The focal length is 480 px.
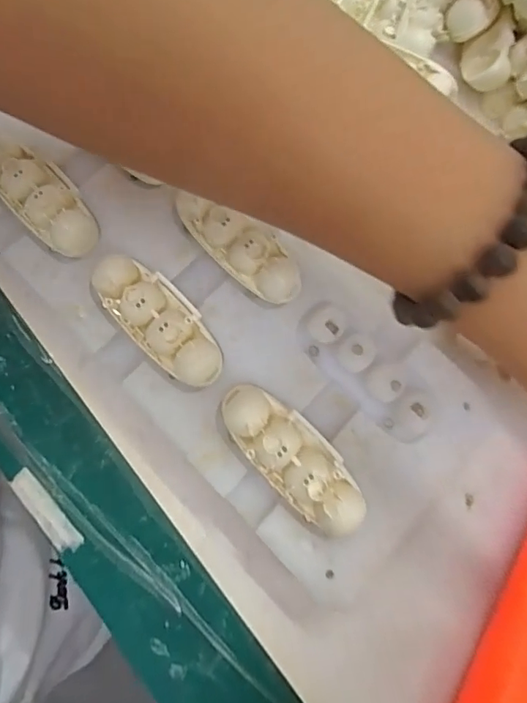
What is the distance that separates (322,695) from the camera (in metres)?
0.213

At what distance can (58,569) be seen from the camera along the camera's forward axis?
33.5 cm

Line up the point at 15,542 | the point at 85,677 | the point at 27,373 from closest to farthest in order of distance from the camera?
the point at 27,373 → the point at 15,542 → the point at 85,677

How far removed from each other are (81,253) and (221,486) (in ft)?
0.351

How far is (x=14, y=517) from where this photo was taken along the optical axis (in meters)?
0.295

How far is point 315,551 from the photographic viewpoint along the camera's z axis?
0.199 meters

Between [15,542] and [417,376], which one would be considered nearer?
[417,376]

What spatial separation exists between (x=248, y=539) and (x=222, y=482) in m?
0.033

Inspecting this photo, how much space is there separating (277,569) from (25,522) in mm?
164

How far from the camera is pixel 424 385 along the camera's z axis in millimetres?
201

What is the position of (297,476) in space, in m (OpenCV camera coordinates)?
(0.011, 0.042, 0.188)

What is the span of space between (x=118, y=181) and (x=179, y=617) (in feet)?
0.582

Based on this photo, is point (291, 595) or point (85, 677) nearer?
point (291, 595)

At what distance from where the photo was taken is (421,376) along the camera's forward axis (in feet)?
0.660

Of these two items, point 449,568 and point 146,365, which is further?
point 449,568

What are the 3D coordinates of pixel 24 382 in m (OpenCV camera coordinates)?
(-0.104, 0.011, 0.211)

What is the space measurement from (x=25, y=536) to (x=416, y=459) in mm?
226

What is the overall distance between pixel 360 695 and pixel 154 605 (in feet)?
0.270

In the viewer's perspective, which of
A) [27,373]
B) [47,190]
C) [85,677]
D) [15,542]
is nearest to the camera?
[47,190]

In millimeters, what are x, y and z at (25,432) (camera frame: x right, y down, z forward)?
(-101, 31, 210)

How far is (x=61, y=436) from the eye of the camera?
21.1 centimetres

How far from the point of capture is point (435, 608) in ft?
0.707

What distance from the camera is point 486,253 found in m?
0.114
